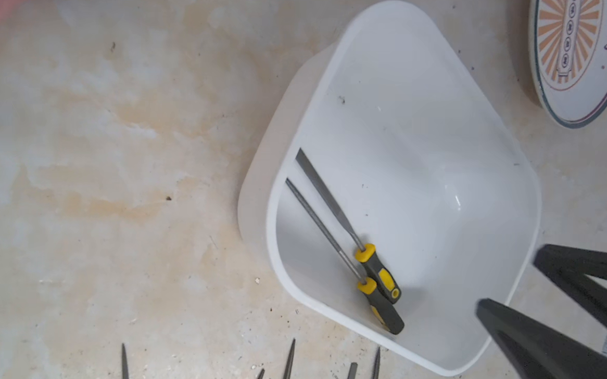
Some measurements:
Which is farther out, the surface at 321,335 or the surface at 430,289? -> The surface at 430,289, I'd say.
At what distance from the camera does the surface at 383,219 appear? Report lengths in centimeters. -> 30.2 centimeters or so.
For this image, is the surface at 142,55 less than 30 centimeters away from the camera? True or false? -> true
